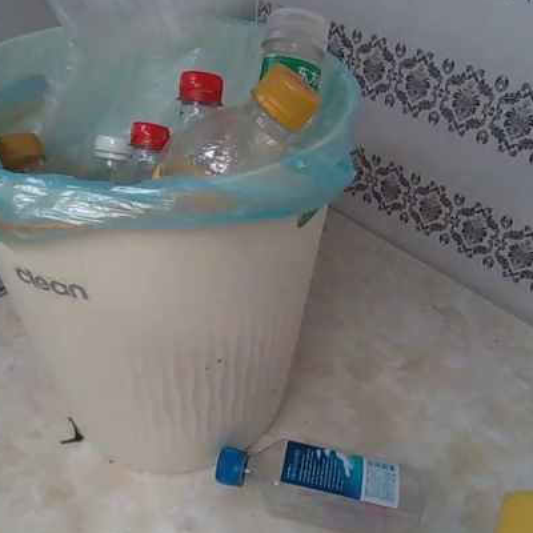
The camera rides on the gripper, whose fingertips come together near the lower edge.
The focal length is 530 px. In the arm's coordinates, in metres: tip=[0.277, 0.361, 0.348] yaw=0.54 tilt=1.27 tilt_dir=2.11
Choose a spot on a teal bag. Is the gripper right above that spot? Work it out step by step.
Teal bag: at (131, 201)
Going straight down, the gripper lands: below the image
Error right in the image ≈ -0.047 m
Error up in the image ≈ 0.165 m
Image right, in the arm's axes = (cos(yaw), sin(yaw)) = (cos(0.54), sin(0.54)) = (0.858, 0.514)
Image up, in the arm's axes = (-sin(yaw), cos(yaw)) = (-0.514, 0.858)
Move = error right × image right + error up × image up = -0.047 × (0.858, 0.514) + 0.165 × (-0.514, 0.858) = (-0.125, 0.117) m
Goal = tip + move = (0.277, 0.361) + (-0.125, 0.117) = (0.152, 0.478) m
Length of the move = √((-0.125)² + 0.117²) = 0.171 m
Lined up (within 0.02 m)? 0.171 ≥ 0.02, so no
